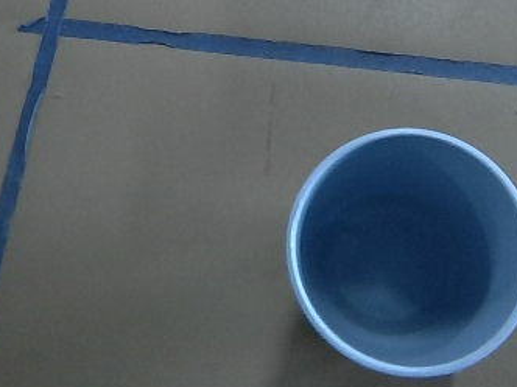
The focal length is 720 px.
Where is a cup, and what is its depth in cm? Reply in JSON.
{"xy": [411, 254], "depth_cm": 31.8}
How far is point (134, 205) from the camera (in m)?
0.346
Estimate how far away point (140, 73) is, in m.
0.366
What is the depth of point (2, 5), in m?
0.383
